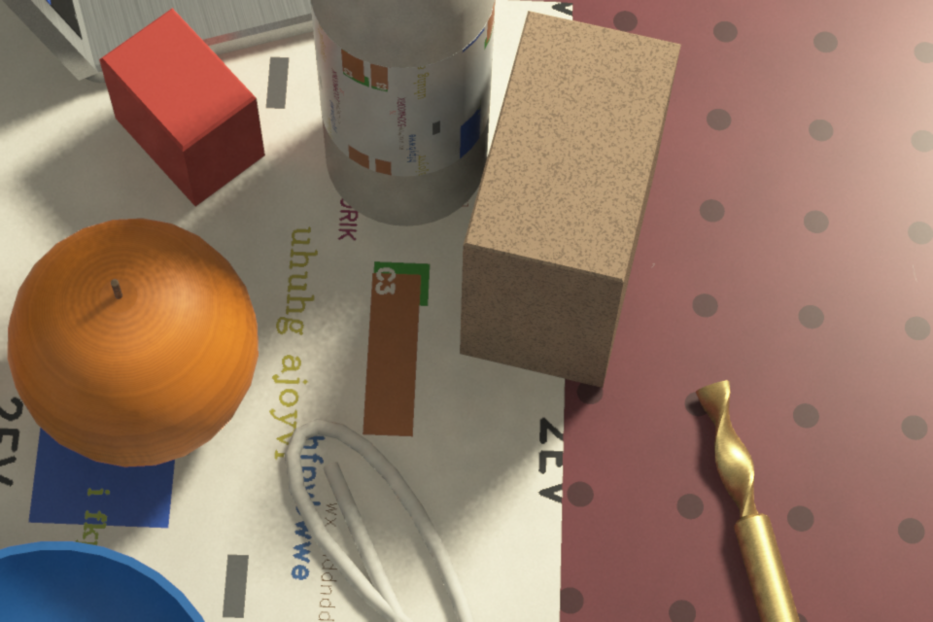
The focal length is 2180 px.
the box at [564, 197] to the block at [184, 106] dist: 14.9 cm
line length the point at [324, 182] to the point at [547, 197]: 13.0 cm
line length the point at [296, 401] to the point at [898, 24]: 27.3 cm
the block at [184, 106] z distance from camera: 76.2 cm
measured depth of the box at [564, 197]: 69.8 cm
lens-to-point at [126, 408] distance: 69.8 cm
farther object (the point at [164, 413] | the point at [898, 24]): the point at [898, 24]
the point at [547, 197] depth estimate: 69.8 cm
